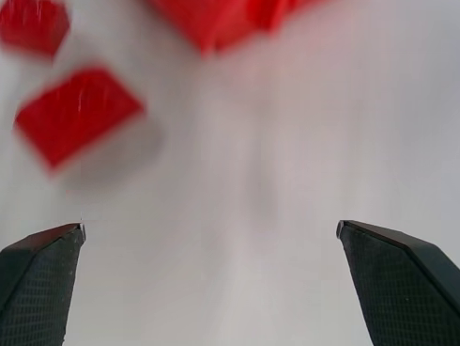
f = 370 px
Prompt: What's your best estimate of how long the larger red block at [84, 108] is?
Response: 55 millimeters

